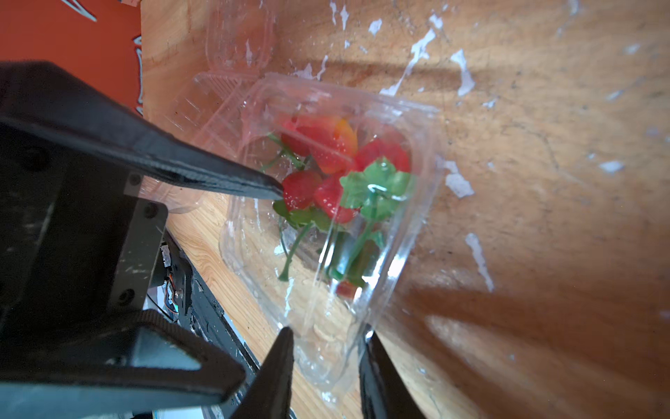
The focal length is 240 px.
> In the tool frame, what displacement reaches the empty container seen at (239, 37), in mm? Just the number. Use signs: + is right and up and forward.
(-75, 118, 166)
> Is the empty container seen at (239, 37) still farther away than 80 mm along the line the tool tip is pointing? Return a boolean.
True
